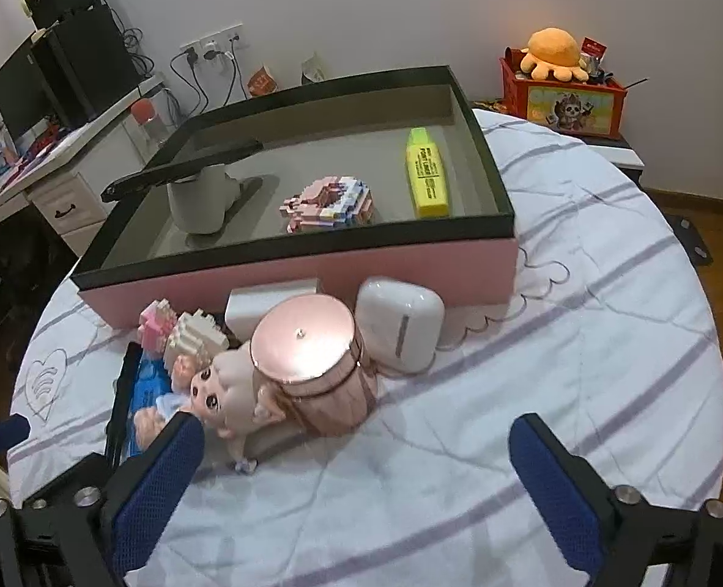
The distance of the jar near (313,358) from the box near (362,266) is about 5.9 centimetres.
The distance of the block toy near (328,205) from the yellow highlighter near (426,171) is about 7.5 centimetres.
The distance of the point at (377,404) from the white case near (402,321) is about 4.2 centimetres.
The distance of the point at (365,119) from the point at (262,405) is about 29.3 centimetres.
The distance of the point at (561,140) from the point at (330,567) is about 35.6 centimetres.
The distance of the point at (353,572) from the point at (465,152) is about 28.5 centimetres.
